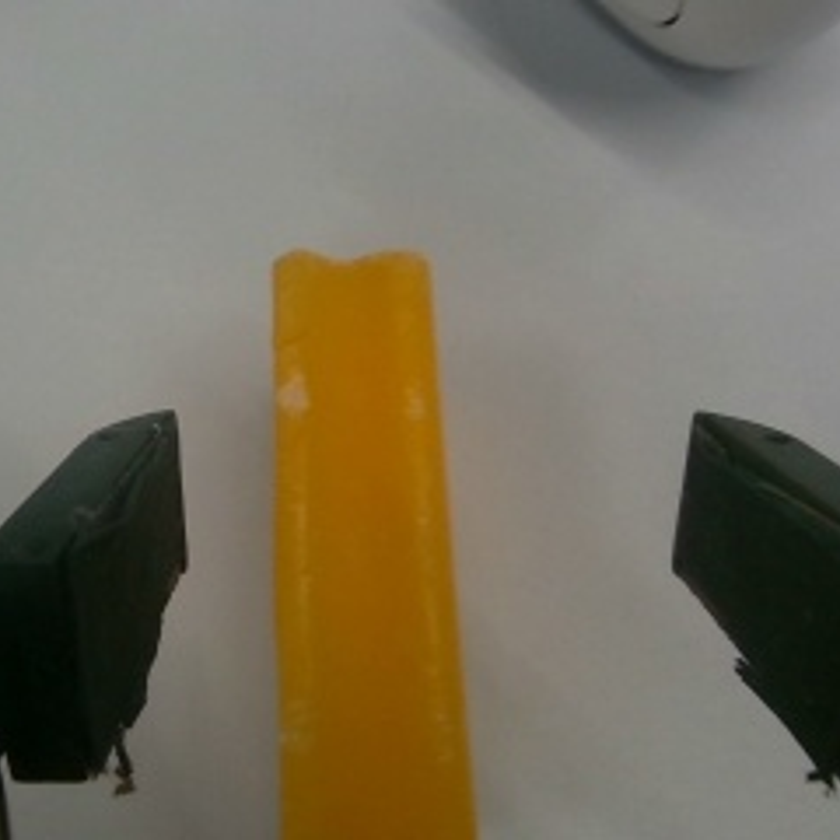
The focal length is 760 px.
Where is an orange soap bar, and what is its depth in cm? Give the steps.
Pixel: (376, 757)
Opposite edges: (278, 548), (450, 544)
Size in the image = sqrt((450 - 278)^2 + (548 - 544)^2) = 172 px
True size ≈ 2.7 cm
Depth = focal length * true size / size in the image = 760 * 2.7 / 172 = 11.9 cm
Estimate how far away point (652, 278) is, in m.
0.208
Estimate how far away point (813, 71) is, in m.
0.229
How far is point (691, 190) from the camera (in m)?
0.216
